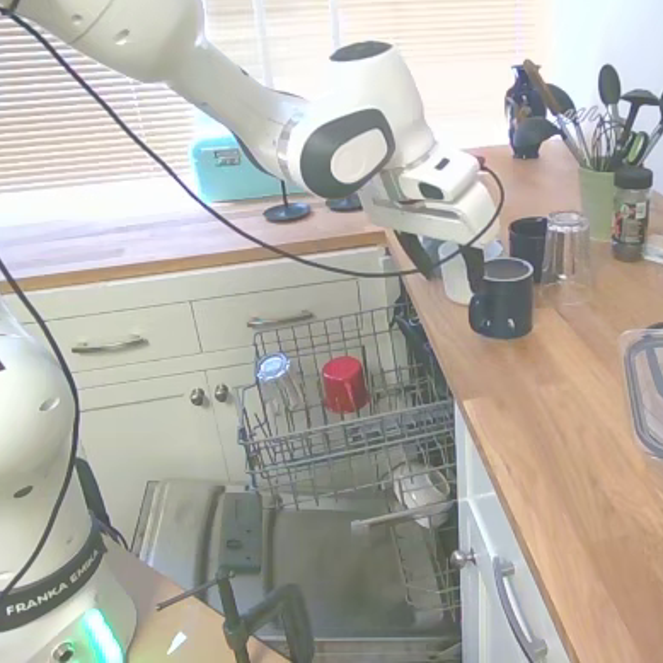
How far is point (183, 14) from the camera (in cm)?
55.4
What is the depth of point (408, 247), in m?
0.908
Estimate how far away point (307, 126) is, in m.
0.676
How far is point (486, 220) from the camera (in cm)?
78.2
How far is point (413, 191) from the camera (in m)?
0.769
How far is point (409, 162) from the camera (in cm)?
75.8
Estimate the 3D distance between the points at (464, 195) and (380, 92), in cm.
14.8
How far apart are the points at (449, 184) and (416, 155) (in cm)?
5.2
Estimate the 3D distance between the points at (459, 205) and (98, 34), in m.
0.392
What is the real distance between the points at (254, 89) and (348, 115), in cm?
13.1
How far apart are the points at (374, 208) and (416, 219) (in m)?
0.074
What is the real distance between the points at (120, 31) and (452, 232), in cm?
41.9
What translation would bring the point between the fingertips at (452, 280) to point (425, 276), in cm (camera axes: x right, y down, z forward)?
-3.7, -0.4, 1.6
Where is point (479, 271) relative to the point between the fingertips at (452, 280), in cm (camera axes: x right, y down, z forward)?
3.4, -1.3, -4.2
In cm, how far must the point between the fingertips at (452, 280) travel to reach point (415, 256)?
6.1
